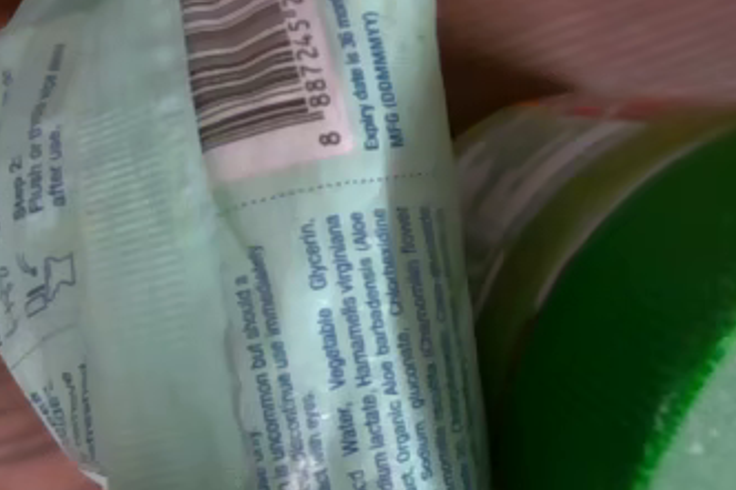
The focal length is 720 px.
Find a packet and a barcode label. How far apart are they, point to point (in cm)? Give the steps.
Packet: pixel (156, 174), depth ≈ 7.0 cm
Barcode label: pixel (264, 80), depth ≈ 7.0 cm
Offset across the image ≈ 1.4 cm
Depth offset = 7.0 − 7.0 = 0.0 cm
Straight-line distance = √(offset across the image² + depth offset²) = √(1.4² + 0.0²) = 1.4 cm
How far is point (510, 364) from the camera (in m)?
0.081
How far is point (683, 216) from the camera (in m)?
0.066
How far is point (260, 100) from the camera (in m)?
0.070
